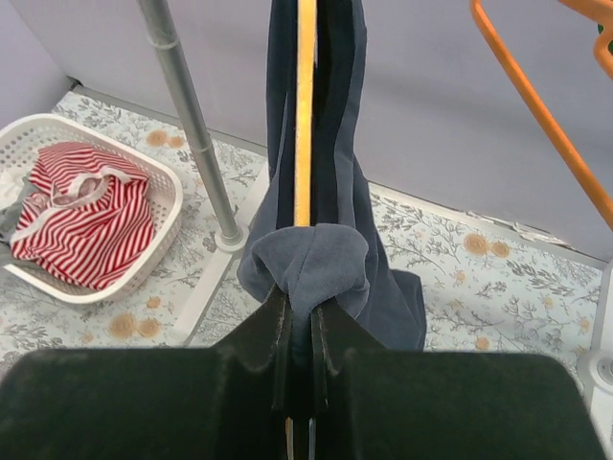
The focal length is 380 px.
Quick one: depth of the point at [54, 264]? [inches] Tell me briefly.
Roughly 20.7 inches from the viewpoint.

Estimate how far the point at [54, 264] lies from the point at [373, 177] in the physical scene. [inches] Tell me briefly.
About 20.6 inches.

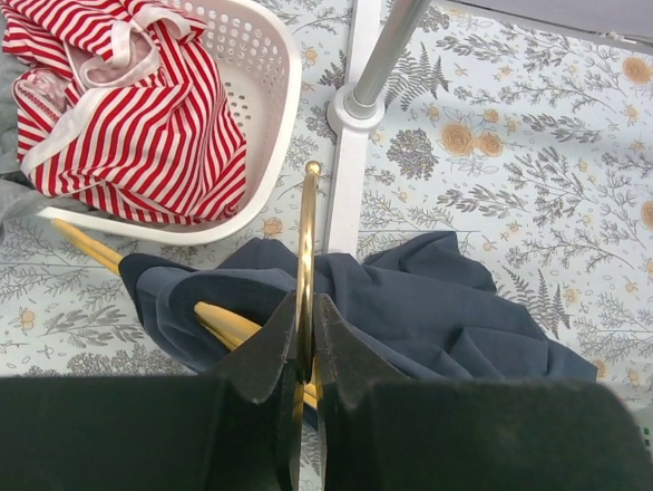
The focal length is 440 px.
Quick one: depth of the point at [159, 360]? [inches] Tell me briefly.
Roughly 15.3 inches from the viewpoint.

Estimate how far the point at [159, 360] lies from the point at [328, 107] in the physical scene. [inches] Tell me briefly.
About 12.1 inches.

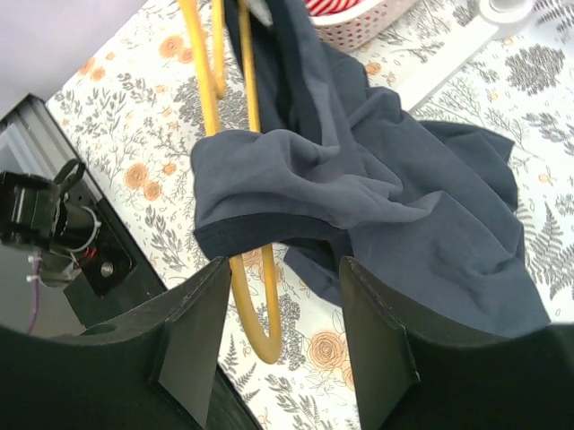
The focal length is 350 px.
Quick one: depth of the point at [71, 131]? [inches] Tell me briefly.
Roughly 22.5 inches from the viewpoint.

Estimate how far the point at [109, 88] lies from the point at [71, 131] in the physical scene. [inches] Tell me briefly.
About 3.7 inches.

